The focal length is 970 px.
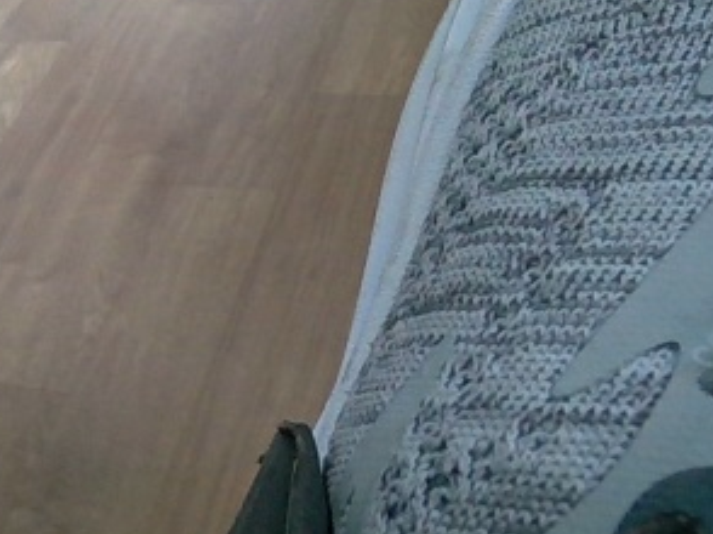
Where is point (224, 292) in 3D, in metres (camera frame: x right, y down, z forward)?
(-0.108, 0.020, 0.780)

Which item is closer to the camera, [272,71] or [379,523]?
[379,523]

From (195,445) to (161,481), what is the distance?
35 mm

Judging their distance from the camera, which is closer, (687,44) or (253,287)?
(687,44)

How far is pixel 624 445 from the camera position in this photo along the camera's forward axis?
71 mm

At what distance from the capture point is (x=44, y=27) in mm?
1098

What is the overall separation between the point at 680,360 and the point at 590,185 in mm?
23

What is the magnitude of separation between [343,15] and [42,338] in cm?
47.9

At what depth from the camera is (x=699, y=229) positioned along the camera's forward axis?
0.268 ft

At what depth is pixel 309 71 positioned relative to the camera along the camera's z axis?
3.174 ft

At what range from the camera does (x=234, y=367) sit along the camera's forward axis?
72.7 cm

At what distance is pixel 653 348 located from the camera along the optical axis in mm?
76

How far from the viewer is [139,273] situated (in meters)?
0.807

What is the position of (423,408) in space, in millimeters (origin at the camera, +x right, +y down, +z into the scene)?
(5, 12, 84)

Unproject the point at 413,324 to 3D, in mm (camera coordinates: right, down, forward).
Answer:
(5, 6, 96)

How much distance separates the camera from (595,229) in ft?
0.285

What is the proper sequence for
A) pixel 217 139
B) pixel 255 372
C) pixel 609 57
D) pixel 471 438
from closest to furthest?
pixel 471 438 < pixel 609 57 < pixel 255 372 < pixel 217 139

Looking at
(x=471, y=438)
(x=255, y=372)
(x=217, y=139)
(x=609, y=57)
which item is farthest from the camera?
(x=217, y=139)

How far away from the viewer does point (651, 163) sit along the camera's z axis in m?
0.089

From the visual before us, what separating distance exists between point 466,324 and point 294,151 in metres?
0.807

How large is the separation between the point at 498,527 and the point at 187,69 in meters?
0.972

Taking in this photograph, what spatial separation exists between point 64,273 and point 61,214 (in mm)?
76

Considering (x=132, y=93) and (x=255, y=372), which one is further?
(x=132, y=93)
